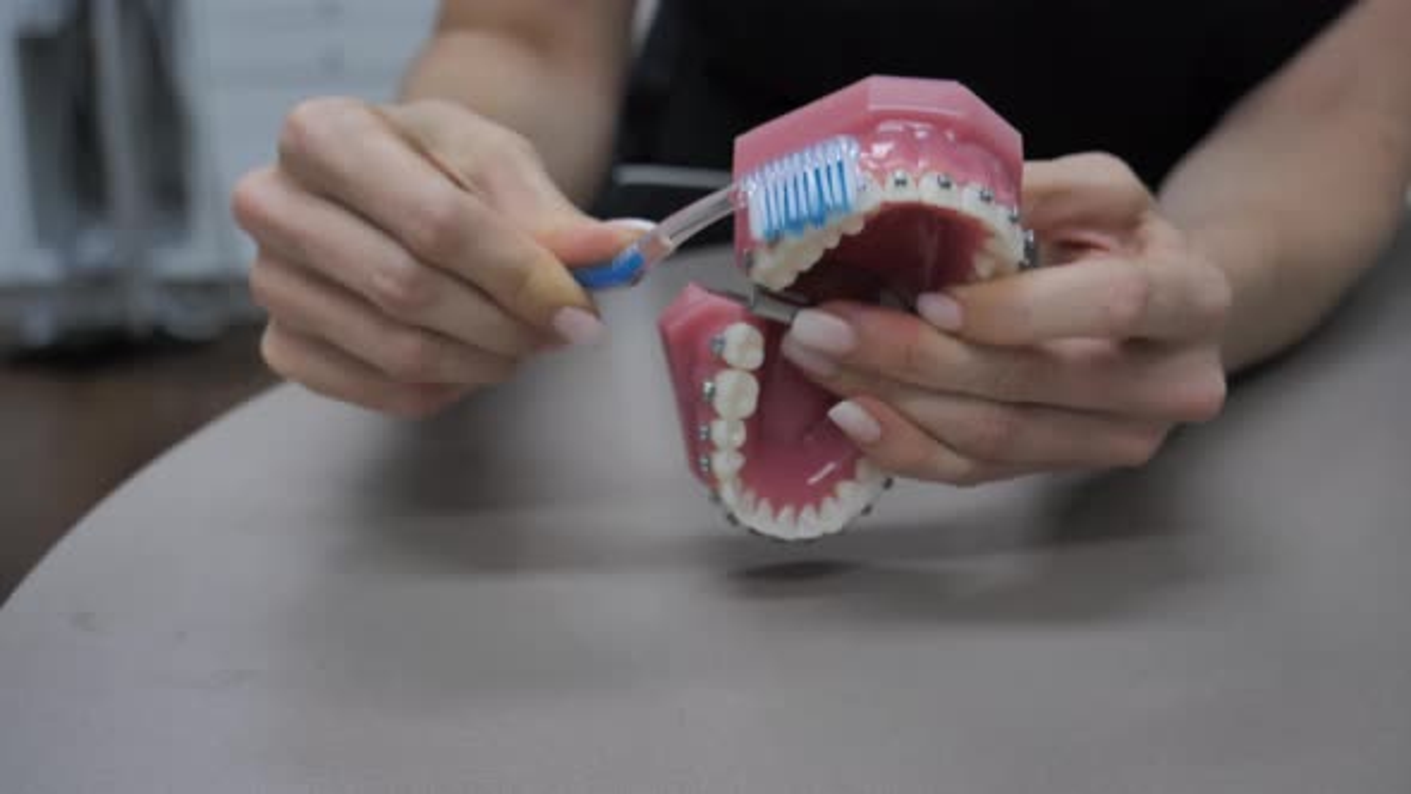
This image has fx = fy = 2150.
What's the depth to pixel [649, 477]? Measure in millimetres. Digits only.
593

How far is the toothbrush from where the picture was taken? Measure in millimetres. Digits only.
490

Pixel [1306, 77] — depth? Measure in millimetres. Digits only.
672

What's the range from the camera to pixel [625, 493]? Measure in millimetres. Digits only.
583

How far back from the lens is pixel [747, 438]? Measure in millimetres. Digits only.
529

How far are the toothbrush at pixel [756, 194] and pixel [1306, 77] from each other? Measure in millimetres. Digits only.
259

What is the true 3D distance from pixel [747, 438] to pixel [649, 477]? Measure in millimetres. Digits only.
71

